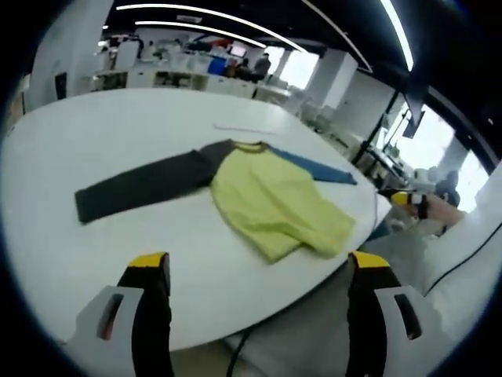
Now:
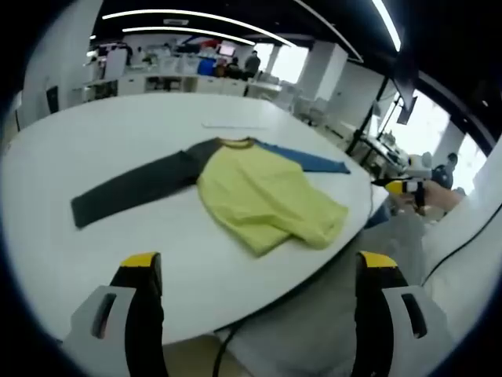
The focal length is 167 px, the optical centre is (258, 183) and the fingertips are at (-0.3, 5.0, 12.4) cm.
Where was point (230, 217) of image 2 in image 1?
[244, 223]
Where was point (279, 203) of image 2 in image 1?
[291, 211]
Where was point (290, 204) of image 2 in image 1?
[302, 213]
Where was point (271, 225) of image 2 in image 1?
[283, 232]
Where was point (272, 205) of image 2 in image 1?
[284, 213]
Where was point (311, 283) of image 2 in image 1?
[321, 289]
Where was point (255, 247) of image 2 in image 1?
[269, 254]
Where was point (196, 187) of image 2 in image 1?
[209, 189]
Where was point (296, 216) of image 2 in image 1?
[307, 225]
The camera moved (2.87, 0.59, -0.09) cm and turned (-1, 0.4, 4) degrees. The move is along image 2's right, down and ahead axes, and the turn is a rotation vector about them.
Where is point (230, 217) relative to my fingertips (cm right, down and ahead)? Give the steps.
In image 1: (244, 223)
Lens distortion: small
Corrected for the turn = (244, 223) rotated by (1, -0.4, -4) degrees = (246, 221)
Parallax in x = 246 - 230 = 16 px
Pixels from centre = 246 - 258 = -12 px
Depth = (focal length × move right - pixels from centre × move ahead) / parallax = (167 × 2.87 - (-12) × (-0.09)) / 16 = (479.29 - 1.08) / 16 = 478.21 / 16 = 29.9 cm
Right of the camera = (x - centre x) × depth / focal length = (230 - 258) × 29.9 / 167 = -5.0 cm
Down from the camera = (y - centre y) × depth / focal length = (217 - 183) × 29.9 / 167 = 6.1 cm
From the fingertips = (right, down, depth) - fingertips = (-5.0, 6.1, 29.9) - (-0.3, 5.0, 12.4) = (-4.7, 1.1, 17.5) cm
Between the fingers? no
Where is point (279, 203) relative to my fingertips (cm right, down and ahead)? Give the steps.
In image 1: (291, 211)
Lens distortion: too large to triangulate
Estimated depth ≈ 36.4 cm
Right of the camera ≈ 4.7 cm
Down from the camera ≈ 4.2 cm
From the fingertips = (right, down, depth) - fingertips = (4.7, 4.2, 36.4) - (-0.3, 5.0, 12.4) = (5.0, -0.8, 24.0) cm
Between the fingers? no
